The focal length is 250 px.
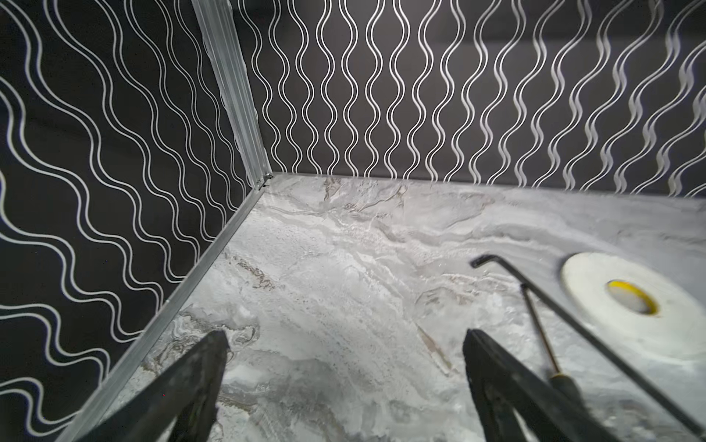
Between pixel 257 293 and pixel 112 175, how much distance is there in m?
0.202

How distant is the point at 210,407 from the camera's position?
0.086 m

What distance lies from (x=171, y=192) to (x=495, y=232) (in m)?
0.473

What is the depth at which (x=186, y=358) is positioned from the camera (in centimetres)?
8.0

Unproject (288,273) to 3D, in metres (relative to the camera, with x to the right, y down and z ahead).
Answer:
(-0.078, 0.082, 0.329)

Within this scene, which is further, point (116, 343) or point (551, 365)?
point (116, 343)

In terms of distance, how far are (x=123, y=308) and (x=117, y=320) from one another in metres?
0.013

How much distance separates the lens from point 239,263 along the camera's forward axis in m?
0.344

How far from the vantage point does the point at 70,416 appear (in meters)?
0.249

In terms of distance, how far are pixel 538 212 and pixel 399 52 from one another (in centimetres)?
33.0

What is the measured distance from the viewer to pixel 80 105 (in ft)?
0.797

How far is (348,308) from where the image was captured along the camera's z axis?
286 millimetres

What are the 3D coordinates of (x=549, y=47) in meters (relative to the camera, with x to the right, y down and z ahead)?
(0.305, -0.223, 0.369)

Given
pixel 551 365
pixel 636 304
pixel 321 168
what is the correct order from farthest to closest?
pixel 321 168, pixel 636 304, pixel 551 365

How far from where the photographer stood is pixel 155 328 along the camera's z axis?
30.5 cm

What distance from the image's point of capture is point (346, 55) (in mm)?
421

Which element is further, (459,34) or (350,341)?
(459,34)
